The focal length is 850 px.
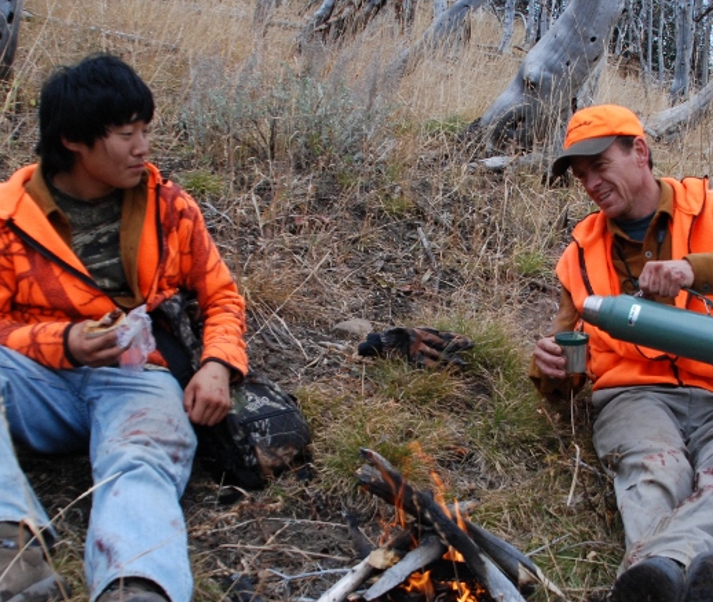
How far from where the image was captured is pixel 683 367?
3.03m

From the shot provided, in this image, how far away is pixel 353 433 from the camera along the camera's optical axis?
3.14m

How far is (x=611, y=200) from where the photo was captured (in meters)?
3.09

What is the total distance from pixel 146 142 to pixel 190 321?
2.16 ft

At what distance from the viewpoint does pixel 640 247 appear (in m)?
3.15

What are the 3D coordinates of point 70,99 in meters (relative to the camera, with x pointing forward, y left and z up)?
(2.71, 0.91, 0.64)

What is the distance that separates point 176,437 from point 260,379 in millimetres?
539

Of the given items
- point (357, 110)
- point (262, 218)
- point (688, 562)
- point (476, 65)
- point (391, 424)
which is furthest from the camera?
point (476, 65)

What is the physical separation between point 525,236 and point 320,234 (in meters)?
1.33

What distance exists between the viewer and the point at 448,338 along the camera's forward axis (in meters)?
3.82

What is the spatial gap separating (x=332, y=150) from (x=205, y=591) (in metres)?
3.47

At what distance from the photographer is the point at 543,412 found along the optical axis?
344 cm

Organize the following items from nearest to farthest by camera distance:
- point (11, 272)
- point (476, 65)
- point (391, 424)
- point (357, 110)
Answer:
point (11, 272)
point (391, 424)
point (357, 110)
point (476, 65)

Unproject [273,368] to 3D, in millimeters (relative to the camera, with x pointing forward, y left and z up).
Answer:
(3714, 365, -296)

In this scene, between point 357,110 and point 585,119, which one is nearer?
point 585,119

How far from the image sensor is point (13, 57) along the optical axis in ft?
17.1

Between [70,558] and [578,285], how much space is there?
1.98m

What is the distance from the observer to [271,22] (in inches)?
331

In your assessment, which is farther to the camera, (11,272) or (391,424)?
(391,424)

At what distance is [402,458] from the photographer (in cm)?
309

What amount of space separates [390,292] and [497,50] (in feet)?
33.0

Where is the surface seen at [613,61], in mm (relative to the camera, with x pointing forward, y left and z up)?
(15425, -4624, 4313)

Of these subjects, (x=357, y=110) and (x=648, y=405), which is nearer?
(x=648, y=405)
